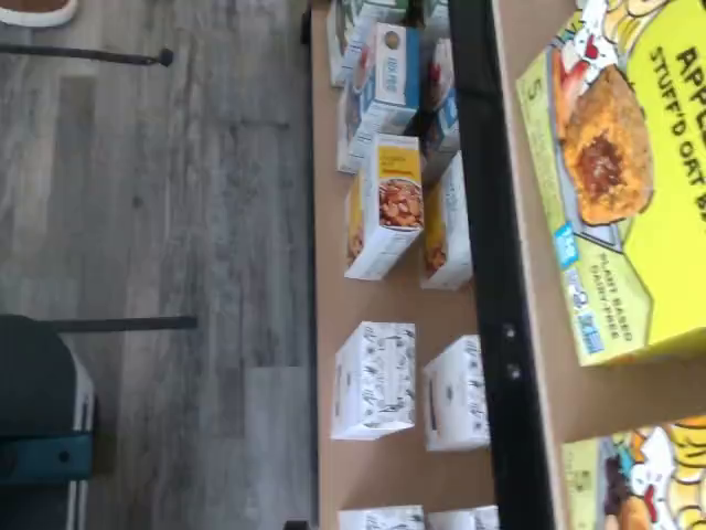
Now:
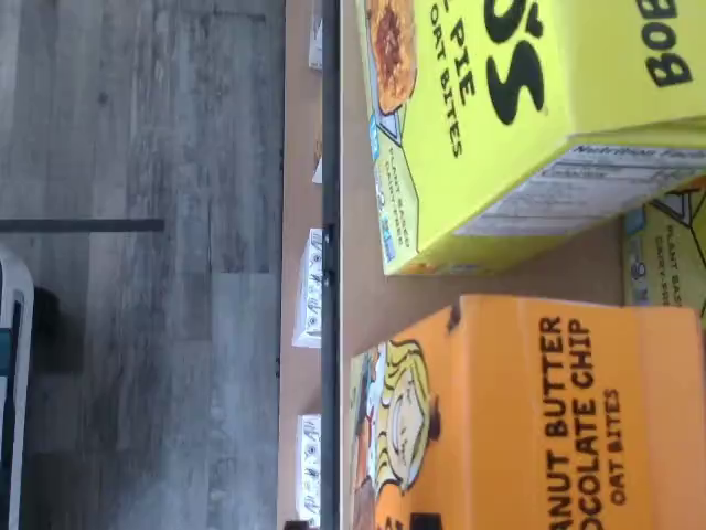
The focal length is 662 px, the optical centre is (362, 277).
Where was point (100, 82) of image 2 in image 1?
[135, 186]
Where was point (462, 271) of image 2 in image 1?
[656, 361]
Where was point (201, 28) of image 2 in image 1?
[230, 136]
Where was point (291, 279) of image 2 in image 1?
[327, 374]
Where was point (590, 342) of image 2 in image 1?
out of view
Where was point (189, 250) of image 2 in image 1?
[221, 346]
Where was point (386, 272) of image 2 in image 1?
[584, 363]
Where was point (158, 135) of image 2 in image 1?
[190, 235]
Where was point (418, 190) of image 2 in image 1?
[652, 291]
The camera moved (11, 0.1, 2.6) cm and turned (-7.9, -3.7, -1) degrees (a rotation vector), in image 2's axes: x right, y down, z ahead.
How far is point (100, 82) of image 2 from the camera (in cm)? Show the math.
Same point in image 1: (135, 186)
Lens distortion: small
Corrected for the turn = (135, 186) rotated by (7.9, 3.7, 1) degrees = (178, 90)
Shift in x = 178 - 100 = 78 px
Pixels from centre = 178 - 362 = -184 px
Depth = (focal length · move right - pixels from centre · move ahead) / shift = (662 · 11 - (-184) · 2.6) / 78 = (7282 - (-478.4)) / 78 = 7760.4 / 78 = 99.5 cm
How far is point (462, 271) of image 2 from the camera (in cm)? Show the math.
Same point in image 1: (656, 361)
Lens distortion: small
Corrected for the turn = (656, 361) rotated by (7.9, 3.7, 1) degrees = (705, 276)
Shift in x = 705 - 462 = 243 px
Pixels from centre = 705 - 362 = 343 px
Depth = (focal length · move right - pixels from centre · move ahead) / shift = (662 · 11 - 343 · 2.6) / 243 = (7282 - 891.8) / 243 = 6390.2 / 243 = 26.3 cm
